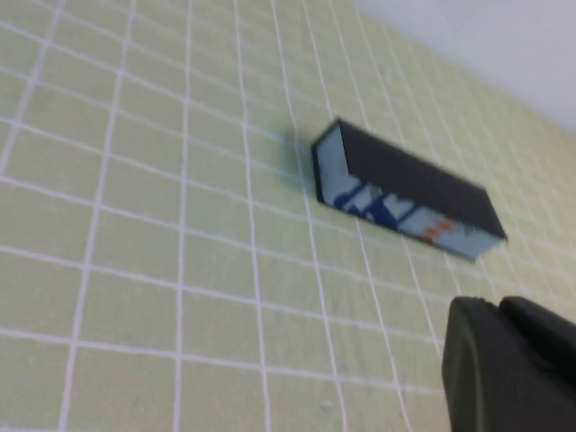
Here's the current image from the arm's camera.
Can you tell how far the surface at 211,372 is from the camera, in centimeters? 25.4 centimeters.
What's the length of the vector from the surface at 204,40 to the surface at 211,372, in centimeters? 28.0 centimeters.
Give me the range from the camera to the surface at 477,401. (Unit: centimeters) 6.9 centimeters.
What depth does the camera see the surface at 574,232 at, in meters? 0.621 meters.
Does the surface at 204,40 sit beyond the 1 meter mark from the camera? Nope.
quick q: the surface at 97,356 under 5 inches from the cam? Nope.
